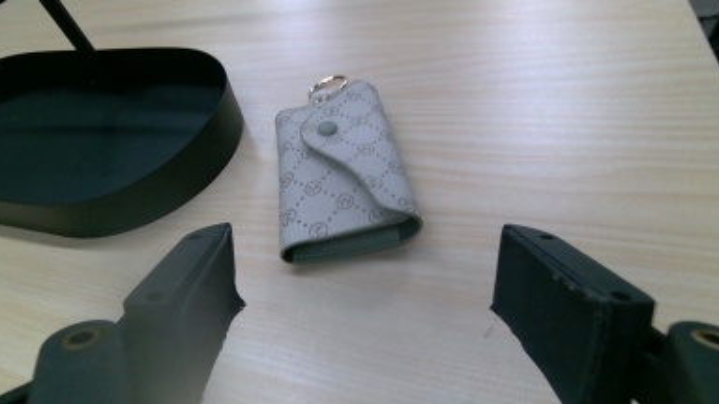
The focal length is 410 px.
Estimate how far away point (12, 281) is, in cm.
22.1
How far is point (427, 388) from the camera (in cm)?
14.9
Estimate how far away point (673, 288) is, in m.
0.15
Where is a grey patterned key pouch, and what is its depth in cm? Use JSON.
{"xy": [341, 173], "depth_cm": 19.4}
